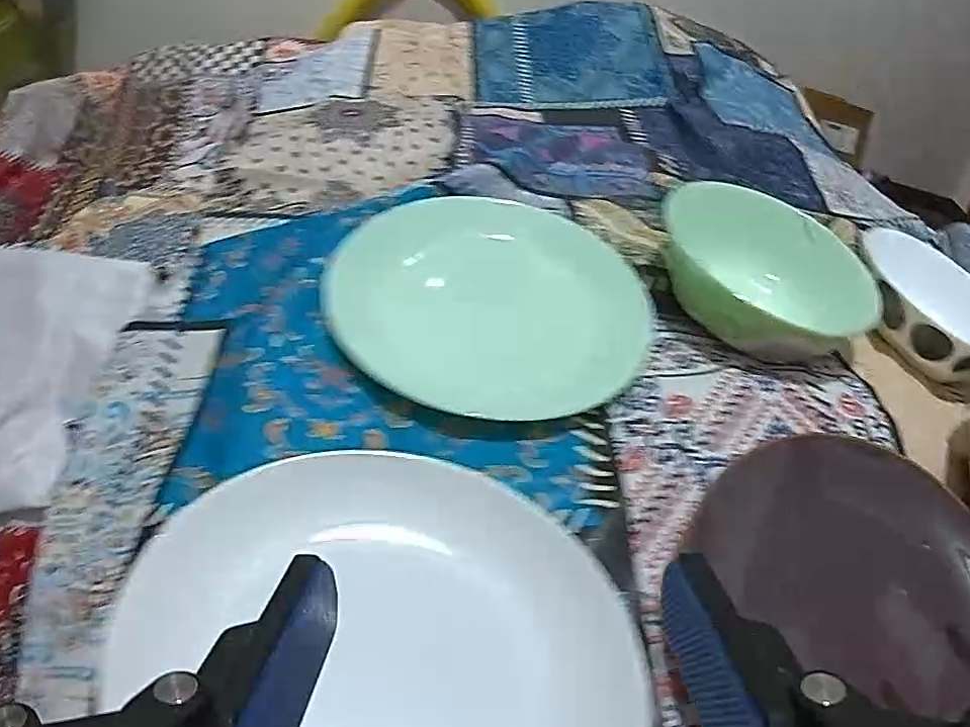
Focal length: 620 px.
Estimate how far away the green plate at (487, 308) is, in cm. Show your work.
Real size ≈ 18.3 cm
Opposite edges: (327, 268), (647, 349)
Size in pixels = √((647 - 327)² + (349 - 268)²) = 330 px
Distance = focal length · real size / size in pixels = 620 · 18.3 / 330 = 34.4 cm
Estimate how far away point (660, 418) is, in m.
0.300
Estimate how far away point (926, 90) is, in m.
1.569
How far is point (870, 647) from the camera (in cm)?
22.2
